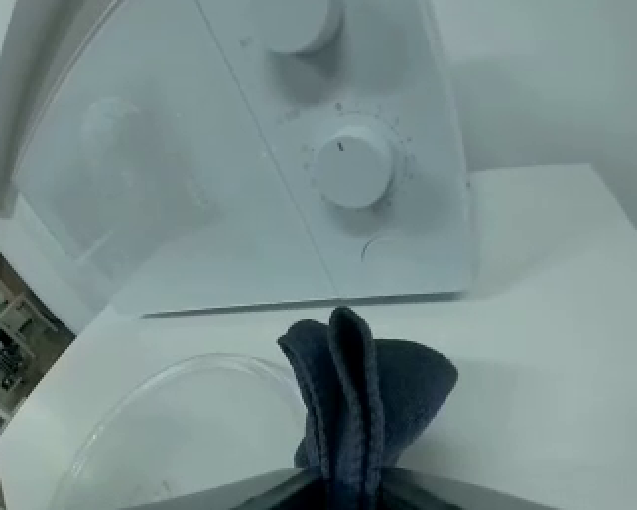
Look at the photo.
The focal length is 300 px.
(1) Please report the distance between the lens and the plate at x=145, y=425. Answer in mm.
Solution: 213 millimetres from the camera.
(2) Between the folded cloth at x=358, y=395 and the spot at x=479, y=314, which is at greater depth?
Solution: The more distant is the spot at x=479, y=314.
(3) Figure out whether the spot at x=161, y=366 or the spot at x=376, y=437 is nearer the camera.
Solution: That would be the spot at x=376, y=437.
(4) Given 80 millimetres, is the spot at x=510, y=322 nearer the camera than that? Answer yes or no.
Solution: no
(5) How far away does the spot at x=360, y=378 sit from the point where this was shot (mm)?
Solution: Close to 92 millimetres.
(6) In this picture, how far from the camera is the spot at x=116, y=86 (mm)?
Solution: Around 181 millimetres.
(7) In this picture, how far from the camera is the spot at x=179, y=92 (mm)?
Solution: Roughly 170 millimetres.
